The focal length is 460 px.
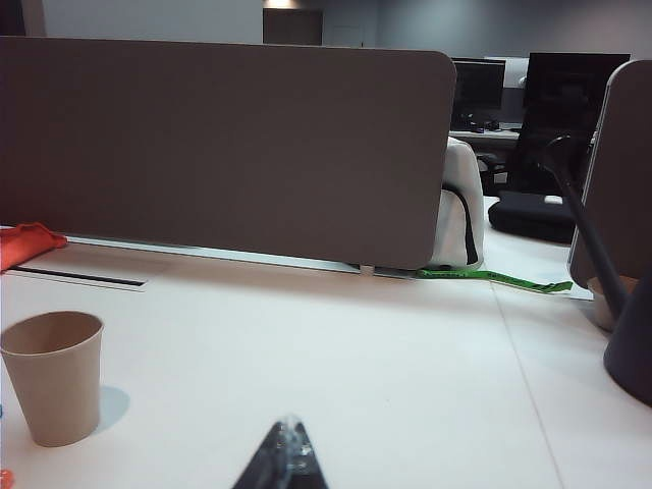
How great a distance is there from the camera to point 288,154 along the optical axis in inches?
27.48

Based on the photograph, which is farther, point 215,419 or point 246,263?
point 246,263

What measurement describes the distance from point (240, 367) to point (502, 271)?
50.8cm

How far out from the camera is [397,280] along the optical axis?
2.436 ft

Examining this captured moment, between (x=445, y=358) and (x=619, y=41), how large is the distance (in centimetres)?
476.0

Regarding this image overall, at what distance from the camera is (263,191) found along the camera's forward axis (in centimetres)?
72.5

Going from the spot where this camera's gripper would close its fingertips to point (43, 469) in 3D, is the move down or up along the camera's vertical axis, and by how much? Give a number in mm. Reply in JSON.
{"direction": "down", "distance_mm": 139}

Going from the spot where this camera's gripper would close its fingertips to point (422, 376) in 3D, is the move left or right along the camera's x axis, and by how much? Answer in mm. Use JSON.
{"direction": "right", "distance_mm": 106}

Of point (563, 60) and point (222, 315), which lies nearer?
point (222, 315)

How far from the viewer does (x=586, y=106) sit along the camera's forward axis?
2910 millimetres

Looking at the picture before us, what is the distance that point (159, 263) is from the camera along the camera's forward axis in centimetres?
76.3

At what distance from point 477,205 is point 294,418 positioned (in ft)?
1.65

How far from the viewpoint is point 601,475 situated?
38.2 centimetres

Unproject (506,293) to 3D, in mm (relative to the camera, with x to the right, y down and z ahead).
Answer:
(269, 78, 716)

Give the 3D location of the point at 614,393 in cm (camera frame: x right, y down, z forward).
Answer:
(29.7, 15.8, 48.8)

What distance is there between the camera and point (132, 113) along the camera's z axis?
718 millimetres

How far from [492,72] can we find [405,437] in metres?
4.07

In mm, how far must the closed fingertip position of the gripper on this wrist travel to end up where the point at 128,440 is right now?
363

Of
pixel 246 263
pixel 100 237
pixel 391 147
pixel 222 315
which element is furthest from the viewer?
pixel 100 237

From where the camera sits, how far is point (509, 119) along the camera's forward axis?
4.11 meters

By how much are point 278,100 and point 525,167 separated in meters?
2.90

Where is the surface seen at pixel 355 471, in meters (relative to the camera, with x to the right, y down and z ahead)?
(0.019, 0.183, 0.374)

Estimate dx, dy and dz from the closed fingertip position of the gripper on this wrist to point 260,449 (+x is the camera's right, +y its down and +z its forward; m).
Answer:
(-0.050, 0.134, 0.288)

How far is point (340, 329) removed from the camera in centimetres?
58.5

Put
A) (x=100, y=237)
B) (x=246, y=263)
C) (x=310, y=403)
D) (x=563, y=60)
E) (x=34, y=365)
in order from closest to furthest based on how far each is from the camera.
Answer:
(x=34, y=365)
(x=310, y=403)
(x=246, y=263)
(x=100, y=237)
(x=563, y=60)

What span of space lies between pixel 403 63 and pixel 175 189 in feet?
1.32
